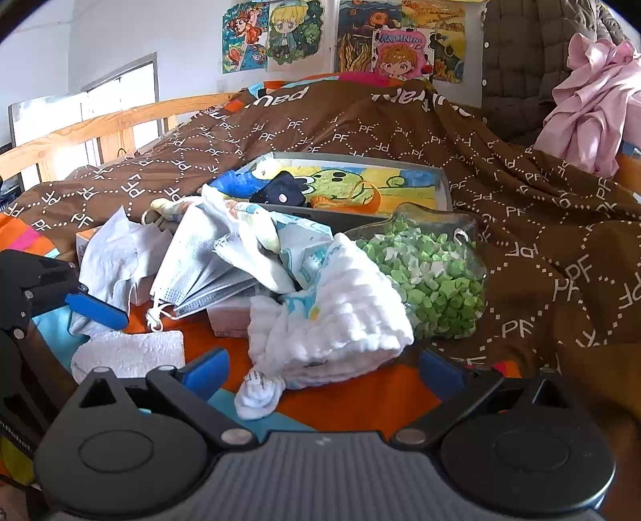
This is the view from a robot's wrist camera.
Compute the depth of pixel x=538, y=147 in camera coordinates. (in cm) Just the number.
42.5
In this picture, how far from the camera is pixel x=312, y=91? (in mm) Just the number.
719
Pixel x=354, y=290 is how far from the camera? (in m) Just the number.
0.174
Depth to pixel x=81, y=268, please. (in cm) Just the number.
21.5
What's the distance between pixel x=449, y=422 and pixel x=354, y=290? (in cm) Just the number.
11.9
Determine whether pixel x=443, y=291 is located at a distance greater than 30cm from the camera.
nope
